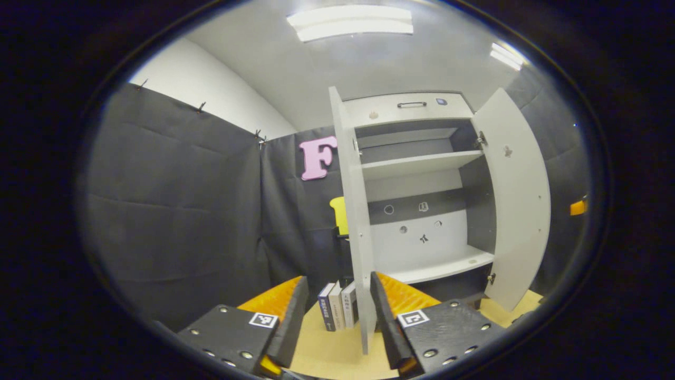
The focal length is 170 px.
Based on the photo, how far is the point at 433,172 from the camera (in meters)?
0.757

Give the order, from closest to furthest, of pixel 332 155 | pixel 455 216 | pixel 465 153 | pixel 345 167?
pixel 345 167, pixel 465 153, pixel 455 216, pixel 332 155

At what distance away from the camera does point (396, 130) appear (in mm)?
609

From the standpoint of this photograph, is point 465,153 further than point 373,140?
No

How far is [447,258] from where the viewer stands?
620 mm

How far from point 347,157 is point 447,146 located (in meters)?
0.742

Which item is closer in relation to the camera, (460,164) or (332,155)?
(460,164)

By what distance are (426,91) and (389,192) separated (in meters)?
0.582

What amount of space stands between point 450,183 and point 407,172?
0.260m

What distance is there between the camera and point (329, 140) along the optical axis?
1.189 m

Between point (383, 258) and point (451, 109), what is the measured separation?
32.78 inches

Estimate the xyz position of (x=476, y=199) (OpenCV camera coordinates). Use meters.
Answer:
(0.639, 0.036, 0.570)

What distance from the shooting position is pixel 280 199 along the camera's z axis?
48.81 inches

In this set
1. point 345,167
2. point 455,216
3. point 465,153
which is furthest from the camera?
point 455,216

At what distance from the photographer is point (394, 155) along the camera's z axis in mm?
787

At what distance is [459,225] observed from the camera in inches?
27.33

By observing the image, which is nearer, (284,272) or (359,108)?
(359,108)

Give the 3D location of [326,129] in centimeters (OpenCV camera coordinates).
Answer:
(-7.7, -56.0, 123.1)

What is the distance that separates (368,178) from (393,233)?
33.1 cm

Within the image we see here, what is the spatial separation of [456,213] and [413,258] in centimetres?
34.7

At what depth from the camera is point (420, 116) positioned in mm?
510

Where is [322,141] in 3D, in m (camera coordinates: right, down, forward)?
(-0.101, -0.431, 1.198)

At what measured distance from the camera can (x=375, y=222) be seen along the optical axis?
2.687 ft
